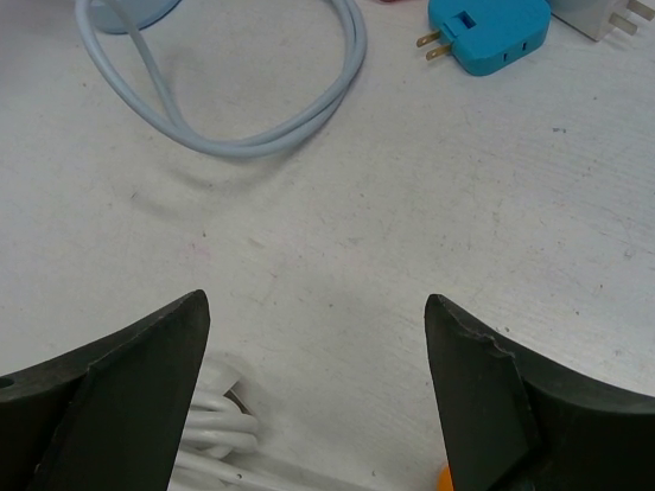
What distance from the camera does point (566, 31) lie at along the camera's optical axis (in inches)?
10.85

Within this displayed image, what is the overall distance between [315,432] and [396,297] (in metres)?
0.08

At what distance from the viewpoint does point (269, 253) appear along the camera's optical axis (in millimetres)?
277

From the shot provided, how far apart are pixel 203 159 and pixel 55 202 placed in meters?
0.12

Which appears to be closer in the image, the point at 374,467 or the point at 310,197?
the point at 374,467

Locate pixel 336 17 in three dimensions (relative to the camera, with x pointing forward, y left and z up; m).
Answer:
(0.328, -0.006, 0.161)

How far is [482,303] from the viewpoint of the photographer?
234 millimetres

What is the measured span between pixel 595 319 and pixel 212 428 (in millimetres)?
186

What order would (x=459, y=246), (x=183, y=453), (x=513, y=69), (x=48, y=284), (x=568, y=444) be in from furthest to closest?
(x=48, y=284) → (x=513, y=69) → (x=459, y=246) → (x=183, y=453) → (x=568, y=444)

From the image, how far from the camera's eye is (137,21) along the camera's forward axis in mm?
377

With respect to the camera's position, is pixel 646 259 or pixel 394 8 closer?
pixel 646 259

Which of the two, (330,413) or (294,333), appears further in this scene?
(294,333)

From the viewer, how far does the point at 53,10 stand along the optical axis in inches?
16.74

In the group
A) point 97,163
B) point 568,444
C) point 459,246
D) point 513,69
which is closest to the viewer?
point 568,444

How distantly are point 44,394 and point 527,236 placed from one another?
22.6 cm

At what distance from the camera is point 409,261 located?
25.2cm

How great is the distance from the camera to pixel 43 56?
406 millimetres

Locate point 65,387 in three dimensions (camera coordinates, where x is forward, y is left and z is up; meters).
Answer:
(0.075, 0.043, -0.023)

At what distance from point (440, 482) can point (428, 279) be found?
98mm

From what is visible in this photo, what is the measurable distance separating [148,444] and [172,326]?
2.9 cm

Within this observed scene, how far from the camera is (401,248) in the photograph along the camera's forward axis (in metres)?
0.26

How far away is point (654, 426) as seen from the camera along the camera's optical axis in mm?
43

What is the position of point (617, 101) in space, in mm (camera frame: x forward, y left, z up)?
(252, -160, 79)
